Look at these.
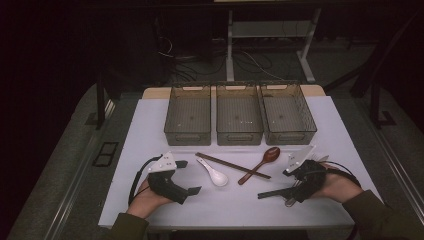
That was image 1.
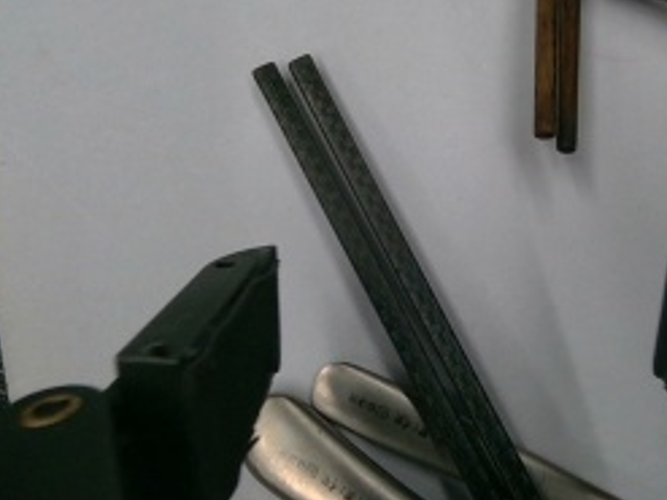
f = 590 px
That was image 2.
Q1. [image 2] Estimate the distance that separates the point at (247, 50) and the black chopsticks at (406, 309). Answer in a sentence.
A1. Between the point at (247, 50) and the black chopsticks at (406, 309), the distance is 3.0 in.

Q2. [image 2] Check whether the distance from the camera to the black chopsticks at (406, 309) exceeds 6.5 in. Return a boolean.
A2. false

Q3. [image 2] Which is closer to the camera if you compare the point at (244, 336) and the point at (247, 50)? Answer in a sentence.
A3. Of the point at (247, 50) and the point at (244, 336), the one nearer the lens is the point at (244, 336).

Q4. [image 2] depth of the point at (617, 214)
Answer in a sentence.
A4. From the lens, the point at (617, 214) is about 5.0 in away.

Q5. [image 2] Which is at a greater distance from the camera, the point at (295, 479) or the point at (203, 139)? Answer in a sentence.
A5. In terms of distance to the camera, between the point at (295, 479) and the point at (203, 139) the larger belongs to the point at (203, 139).

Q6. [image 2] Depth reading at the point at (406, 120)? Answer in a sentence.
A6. From the lens, the point at (406, 120) is about 5.5 in away.

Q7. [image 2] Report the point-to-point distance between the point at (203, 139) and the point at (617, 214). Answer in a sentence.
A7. The actual distance between the point at (203, 139) and the point at (617, 214) is close to 3.9 in.

